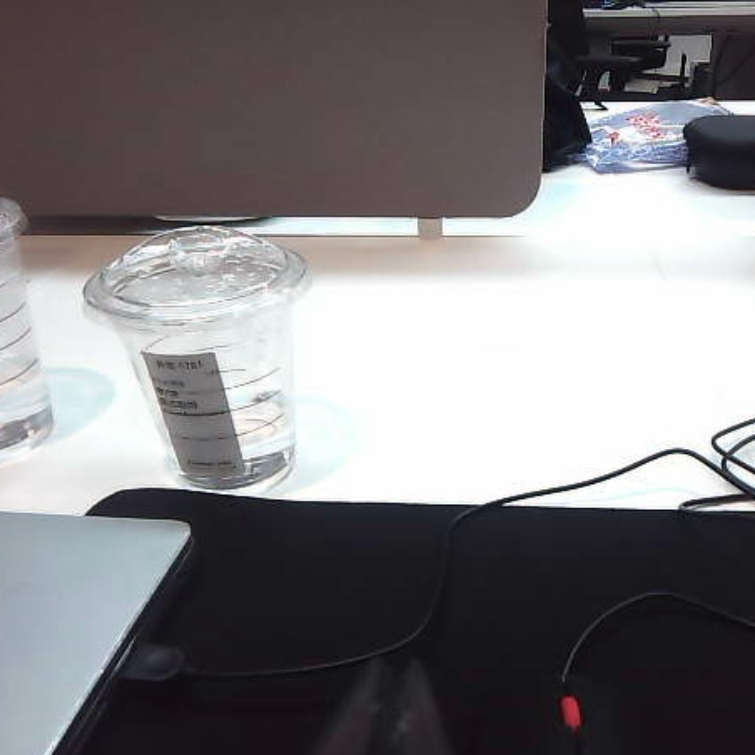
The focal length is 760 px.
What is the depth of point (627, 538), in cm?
33.3
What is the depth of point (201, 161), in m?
0.67
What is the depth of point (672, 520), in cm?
34.4
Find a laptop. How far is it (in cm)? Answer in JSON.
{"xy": [42, 600], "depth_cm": 28.1}
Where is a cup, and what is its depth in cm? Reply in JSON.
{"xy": [197, 301], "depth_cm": 31.8}
